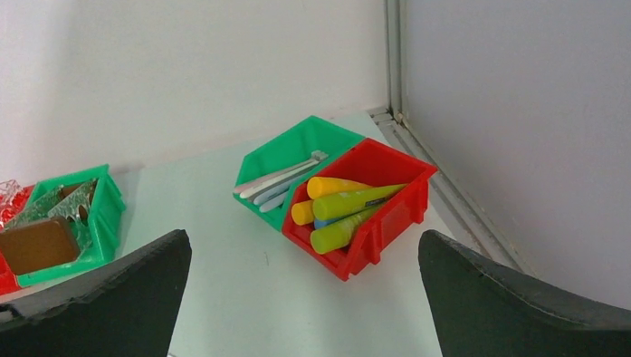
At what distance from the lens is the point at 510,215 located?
526 mm

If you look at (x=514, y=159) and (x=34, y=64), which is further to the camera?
(x=34, y=64)

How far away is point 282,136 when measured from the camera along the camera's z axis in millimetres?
620

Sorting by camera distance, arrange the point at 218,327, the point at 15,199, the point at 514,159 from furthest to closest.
the point at 15,199
the point at 514,159
the point at 218,327

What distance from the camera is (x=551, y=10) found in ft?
1.27

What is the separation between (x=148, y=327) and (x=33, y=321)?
0.05 meters

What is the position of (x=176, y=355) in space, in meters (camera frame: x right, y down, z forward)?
(-0.159, 0.202, 0.430)

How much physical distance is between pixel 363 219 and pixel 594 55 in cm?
27.1

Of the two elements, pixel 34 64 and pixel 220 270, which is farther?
pixel 34 64

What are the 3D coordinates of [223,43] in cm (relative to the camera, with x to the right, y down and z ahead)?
(-15.9, -23.2, 67.3)

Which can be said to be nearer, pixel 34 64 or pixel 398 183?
pixel 398 183

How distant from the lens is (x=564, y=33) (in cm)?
37.9

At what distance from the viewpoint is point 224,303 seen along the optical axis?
47.7 cm

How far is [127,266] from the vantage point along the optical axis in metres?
0.10

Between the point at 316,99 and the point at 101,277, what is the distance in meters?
0.70

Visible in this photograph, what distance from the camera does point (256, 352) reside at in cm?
42.0

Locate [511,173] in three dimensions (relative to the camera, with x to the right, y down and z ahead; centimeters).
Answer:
(25.0, -0.6, 50.5)

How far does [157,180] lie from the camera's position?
2.311 feet

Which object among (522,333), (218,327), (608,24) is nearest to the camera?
(522,333)

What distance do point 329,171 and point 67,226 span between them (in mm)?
338

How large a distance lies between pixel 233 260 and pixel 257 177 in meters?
0.14

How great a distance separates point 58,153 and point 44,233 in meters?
0.31

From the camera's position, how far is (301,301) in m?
0.46
